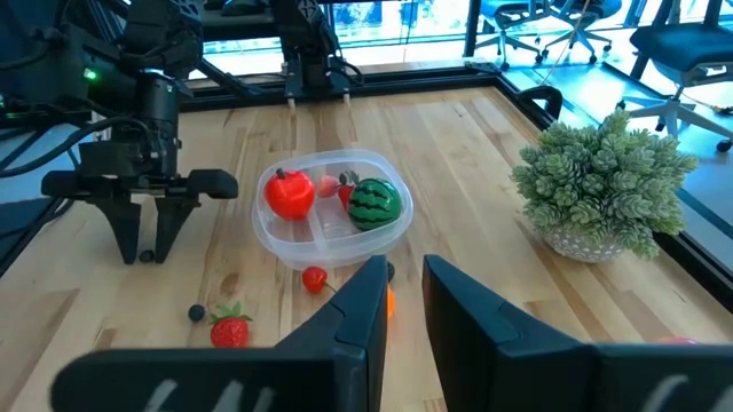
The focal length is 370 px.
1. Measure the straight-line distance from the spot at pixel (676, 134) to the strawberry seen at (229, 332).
2943 millimetres
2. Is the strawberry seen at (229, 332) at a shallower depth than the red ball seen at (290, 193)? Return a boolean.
True
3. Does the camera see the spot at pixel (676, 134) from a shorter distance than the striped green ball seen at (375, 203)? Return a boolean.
False
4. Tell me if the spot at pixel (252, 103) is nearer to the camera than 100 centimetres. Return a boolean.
True
